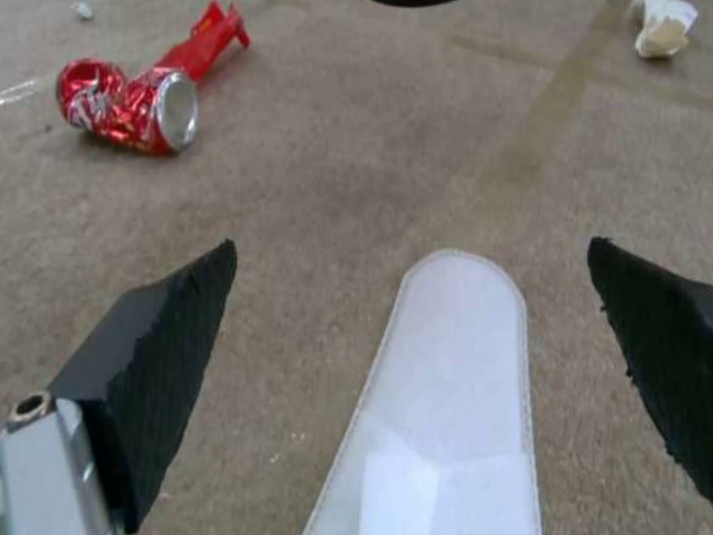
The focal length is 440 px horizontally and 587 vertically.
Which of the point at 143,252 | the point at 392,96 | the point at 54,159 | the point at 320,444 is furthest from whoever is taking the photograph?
the point at 392,96

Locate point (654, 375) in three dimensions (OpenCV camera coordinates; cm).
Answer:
(6.7, 1.8, 9.4)

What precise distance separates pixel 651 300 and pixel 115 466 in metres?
0.11

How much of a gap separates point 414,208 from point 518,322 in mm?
128

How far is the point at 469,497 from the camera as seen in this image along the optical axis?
0.20 meters

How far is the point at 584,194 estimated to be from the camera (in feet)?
1.26

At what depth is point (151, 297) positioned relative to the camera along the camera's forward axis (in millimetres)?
94

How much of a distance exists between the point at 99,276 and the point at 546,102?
0.49m

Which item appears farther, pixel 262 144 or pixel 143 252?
pixel 262 144

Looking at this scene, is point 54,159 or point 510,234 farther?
point 54,159

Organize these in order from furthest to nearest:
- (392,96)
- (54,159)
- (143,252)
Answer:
(392,96), (54,159), (143,252)

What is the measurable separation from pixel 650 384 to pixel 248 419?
0.20 meters

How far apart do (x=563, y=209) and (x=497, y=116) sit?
155mm

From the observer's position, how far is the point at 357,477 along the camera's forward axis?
208 mm

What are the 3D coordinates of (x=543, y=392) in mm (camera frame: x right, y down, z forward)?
(110, 55, 251)

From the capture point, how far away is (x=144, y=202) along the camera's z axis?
1.264 ft

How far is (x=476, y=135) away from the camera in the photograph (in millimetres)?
464

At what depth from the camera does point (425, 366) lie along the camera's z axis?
10.00 inches

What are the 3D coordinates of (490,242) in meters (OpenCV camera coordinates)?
(0.107, -0.015, 0.342)

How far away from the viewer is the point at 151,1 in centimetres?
83.1

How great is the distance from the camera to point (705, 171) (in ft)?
1.35

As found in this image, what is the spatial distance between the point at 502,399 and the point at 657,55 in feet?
1.87
